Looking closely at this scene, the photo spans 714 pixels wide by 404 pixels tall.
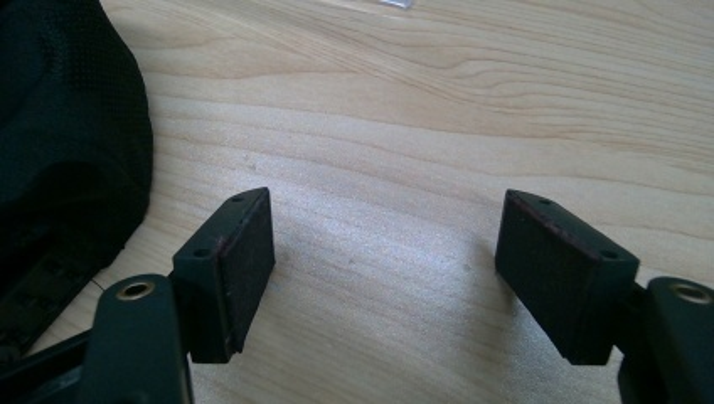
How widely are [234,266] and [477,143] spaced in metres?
0.097

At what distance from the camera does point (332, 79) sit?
14.6 cm

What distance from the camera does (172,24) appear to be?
16.1cm

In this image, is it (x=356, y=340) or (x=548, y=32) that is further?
(x=548, y=32)

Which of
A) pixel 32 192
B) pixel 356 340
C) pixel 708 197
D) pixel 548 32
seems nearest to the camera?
pixel 32 192

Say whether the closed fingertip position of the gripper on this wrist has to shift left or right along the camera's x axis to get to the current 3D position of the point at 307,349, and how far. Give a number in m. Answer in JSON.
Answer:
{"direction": "left", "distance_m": 0.022}

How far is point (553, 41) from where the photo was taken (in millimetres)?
157

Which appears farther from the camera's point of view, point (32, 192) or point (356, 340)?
point (356, 340)

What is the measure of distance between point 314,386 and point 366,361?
0.049ft

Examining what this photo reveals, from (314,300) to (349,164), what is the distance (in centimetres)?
4.8

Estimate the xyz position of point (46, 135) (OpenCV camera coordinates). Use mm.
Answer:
(-73, -16, 85)

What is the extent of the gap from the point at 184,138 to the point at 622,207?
153mm

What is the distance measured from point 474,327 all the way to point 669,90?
5.05 inches

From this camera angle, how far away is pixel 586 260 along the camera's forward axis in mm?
63

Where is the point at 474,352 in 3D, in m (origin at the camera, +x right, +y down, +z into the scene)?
(0.032, 0.041, 0.099)

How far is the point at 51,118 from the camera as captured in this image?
0.088 meters

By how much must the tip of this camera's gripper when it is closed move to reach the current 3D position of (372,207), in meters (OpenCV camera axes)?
(-0.003, -0.005, 0.007)

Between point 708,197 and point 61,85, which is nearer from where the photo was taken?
point 61,85

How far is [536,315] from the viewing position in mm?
79

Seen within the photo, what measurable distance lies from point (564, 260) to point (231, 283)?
0.063 m

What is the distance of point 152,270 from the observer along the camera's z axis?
10.9cm

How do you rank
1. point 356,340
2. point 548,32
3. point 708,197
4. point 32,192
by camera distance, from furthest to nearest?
1. point 548,32
2. point 708,197
3. point 356,340
4. point 32,192

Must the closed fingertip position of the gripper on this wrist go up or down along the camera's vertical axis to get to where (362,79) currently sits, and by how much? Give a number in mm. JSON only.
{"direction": "up", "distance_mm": 55}

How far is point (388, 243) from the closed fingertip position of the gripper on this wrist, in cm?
0.7

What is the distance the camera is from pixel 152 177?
0.124 metres

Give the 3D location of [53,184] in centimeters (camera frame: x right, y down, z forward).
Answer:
(-6.9, -0.4, 8.3)

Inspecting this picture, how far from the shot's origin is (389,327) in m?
0.102
